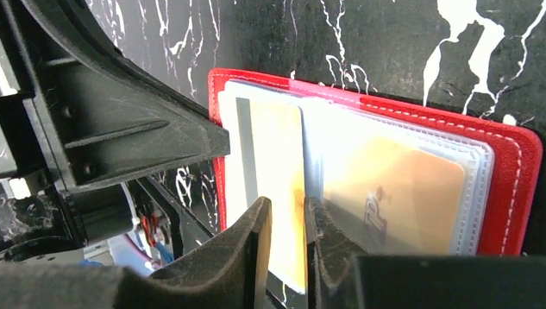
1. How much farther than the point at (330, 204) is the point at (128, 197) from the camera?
Approximately 24.9 centimeters
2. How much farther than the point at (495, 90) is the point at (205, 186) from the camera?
Approximately 17.6 centimeters
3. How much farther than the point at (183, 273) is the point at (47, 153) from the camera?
Approximately 11.0 centimeters
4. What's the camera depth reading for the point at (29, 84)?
Approximately 17.6 centimeters
